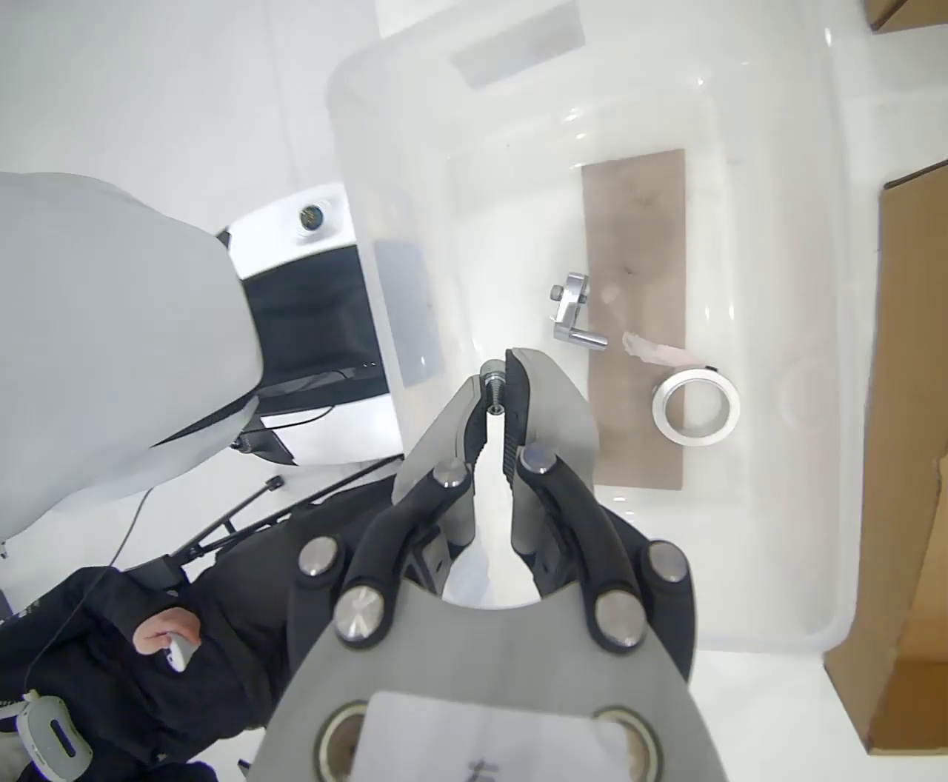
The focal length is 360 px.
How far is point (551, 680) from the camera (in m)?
0.051
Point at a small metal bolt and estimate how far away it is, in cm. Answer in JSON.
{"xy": [492, 378], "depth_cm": 12.5}
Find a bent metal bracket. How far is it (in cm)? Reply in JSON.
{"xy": [572, 319], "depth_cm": 22.4}
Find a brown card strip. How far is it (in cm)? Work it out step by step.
Pixel: (637, 221)
Endpoints: (632, 158), (644, 487)
Span in pixels = √((644 − 632)² + (487 − 158)²) = 329 px
Actual span ≈ 21.3 cm
Distance from the camera = focal length × actual span ÷ span in pixels = 360 × 21.3 ÷ 329 = 23.3 cm
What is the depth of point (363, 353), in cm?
74.6
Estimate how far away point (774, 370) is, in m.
0.211
